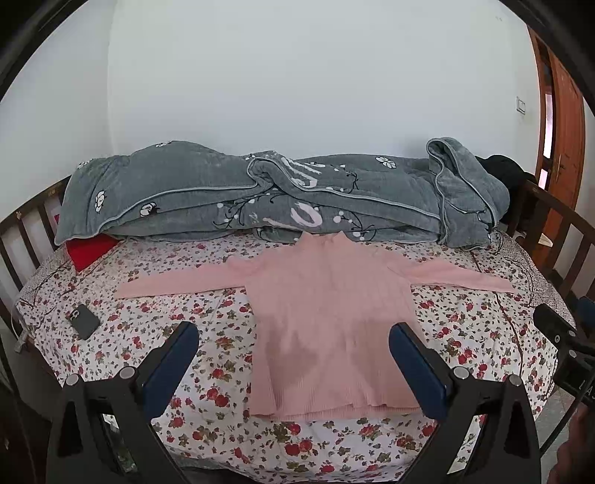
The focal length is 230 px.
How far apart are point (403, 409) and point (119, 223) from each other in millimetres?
919

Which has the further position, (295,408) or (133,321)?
(133,321)

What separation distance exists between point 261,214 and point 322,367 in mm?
466

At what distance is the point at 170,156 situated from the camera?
658mm

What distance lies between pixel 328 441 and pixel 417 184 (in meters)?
0.77

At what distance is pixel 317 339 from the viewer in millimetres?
403

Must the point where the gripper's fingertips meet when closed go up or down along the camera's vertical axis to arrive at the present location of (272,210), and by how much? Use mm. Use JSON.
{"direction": "up", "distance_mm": 176}

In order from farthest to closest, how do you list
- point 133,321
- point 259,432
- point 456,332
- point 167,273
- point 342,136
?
point 342,136 > point 167,273 > point 133,321 > point 456,332 > point 259,432

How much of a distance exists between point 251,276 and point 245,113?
688mm

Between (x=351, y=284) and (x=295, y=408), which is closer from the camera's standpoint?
(x=295, y=408)

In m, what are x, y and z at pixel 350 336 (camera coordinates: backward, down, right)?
(-0.404, 0.145, 0.106)

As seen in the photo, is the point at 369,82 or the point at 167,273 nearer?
the point at 167,273

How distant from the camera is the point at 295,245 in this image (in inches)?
27.04

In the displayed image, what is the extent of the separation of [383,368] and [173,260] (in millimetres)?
635

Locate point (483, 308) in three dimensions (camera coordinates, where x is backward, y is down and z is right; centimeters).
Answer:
(-41.0, 12.1, 46.3)

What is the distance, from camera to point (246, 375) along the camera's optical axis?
0.34m

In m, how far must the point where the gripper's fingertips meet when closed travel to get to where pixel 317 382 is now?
0.26

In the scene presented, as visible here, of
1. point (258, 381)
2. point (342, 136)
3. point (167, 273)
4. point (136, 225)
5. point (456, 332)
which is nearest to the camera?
point (258, 381)

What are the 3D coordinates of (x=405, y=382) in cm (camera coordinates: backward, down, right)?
(-30.7, 20.5, 18.3)

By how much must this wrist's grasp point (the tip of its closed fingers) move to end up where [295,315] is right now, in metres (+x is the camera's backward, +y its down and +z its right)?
(-0.329, 0.081, 0.002)

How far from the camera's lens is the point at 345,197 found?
0.66m

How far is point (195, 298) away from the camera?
1.650ft

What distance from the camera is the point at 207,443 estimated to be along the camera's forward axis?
25.0cm

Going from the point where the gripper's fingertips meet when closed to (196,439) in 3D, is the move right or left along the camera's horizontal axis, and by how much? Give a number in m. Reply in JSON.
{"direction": "left", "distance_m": 0.153}

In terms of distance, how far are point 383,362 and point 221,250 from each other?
55.3 centimetres

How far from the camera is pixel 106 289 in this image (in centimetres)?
51.8

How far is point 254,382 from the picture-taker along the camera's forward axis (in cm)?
32.6
